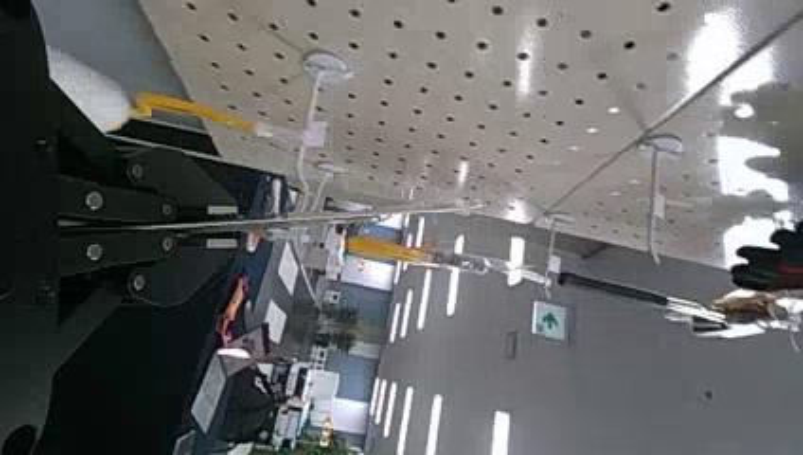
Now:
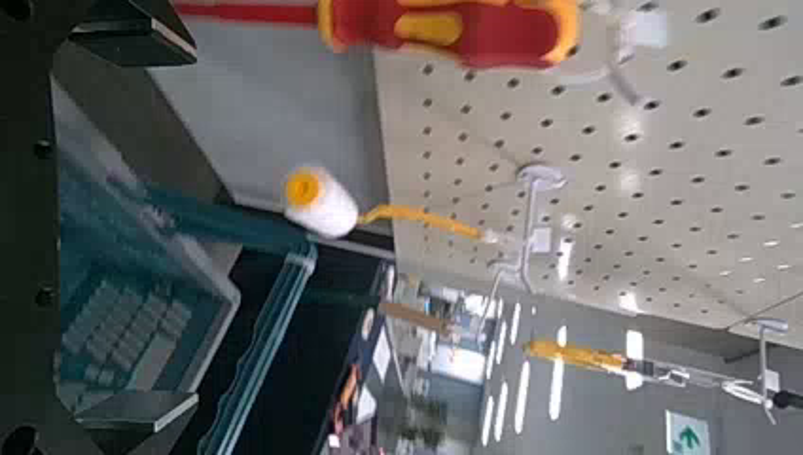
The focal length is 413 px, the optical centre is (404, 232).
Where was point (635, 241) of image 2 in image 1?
[436, 139]
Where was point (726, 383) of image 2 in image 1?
[518, 269]
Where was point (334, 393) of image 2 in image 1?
[219, 305]
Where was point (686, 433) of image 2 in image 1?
[548, 317]
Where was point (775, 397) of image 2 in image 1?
[558, 277]
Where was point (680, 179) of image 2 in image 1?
[450, 70]
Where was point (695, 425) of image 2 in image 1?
[556, 311]
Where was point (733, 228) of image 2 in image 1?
[512, 125]
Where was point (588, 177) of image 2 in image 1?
[372, 68]
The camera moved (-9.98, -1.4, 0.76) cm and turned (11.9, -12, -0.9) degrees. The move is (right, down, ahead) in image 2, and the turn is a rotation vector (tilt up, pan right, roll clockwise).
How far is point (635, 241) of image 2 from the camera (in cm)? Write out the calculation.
Match in image 1: (436, 139)
Lens distortion: small
With the camera's turn undone = (436, 139) rotated by (-11.9, 12, 0.9) degrees = (525, 226)
Shift in x = 525 − 635 = -110 px
Pixels from centre = 525 − 404 = 121 px
Depth = (focal length × move right − pixels from centre × move ahead) ÷ shift = (413 × (-9.98) − 121 × 0.76) ÷ (-110) = (-4121.74 − 91.96) ÷ (-110) = -4213.7 ÷ (-110) = 38.3 cm
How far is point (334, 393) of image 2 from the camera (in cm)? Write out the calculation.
Match in image 1: (219, 305)
Lens distortion: small
With the camera's turn undone = (219, 305) rotated by (-11.9, 12, 0.9) degrees = (306, 388)
Shift in x = 306 − 334 = -28 px
Pixels from centre = 306 − 404 = -98 px
Depth = (focal length × move right − pixels from centre × move ahead) ÷ shift = (413 × (-9.98) − (-98) × 0.76) ÷ (-28) = (-4121.74 − (-74.48)) ÷ (-28) = -4047.26 ÷ (-28) = 144.5 cm
